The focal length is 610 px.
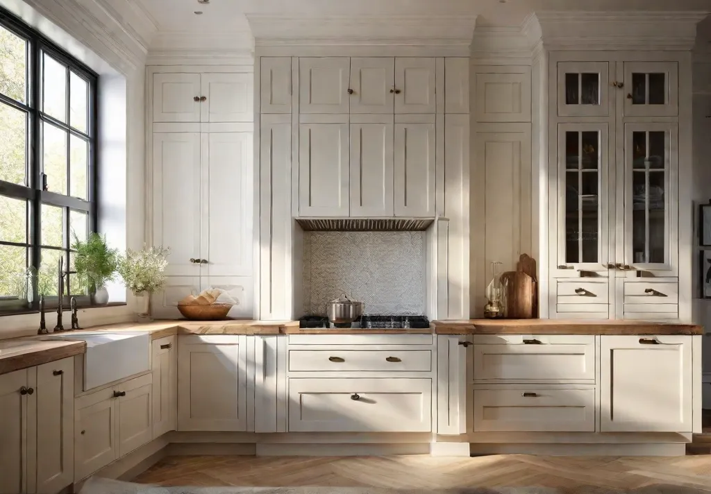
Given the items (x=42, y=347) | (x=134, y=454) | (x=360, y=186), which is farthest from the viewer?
(x=360, y=186)

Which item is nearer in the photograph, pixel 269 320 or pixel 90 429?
pixel 90 429

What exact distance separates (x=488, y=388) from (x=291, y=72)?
247cm

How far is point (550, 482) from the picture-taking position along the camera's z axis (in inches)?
133

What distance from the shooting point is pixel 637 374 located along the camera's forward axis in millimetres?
3842

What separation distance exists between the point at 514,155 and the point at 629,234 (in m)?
0.96

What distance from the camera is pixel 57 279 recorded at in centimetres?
354

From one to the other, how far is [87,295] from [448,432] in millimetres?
2464

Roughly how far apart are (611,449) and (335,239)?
2.35m

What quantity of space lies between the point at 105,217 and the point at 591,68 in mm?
3501

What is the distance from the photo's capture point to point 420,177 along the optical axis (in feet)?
13.6

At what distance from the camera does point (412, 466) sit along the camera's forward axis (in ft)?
12.0

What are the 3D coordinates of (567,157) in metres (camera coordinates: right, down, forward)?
(1.47, -0.62, 4.20)

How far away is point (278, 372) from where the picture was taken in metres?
3.85

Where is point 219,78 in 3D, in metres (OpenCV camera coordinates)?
(-1.00, -1.24, 4.45)

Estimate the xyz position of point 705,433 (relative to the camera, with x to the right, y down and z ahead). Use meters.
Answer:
(2.31, 1.23, 4.00)

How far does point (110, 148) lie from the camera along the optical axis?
4.17 metres

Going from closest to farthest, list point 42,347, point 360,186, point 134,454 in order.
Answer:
point 42,347
point 134,454
point 360,186

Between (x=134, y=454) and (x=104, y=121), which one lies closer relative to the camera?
(x=134, y=454)

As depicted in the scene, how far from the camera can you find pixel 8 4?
3.06 metres

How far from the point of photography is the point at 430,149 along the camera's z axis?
416cm

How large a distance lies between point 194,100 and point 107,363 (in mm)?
2194

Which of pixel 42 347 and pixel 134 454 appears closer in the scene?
pixel 42 347
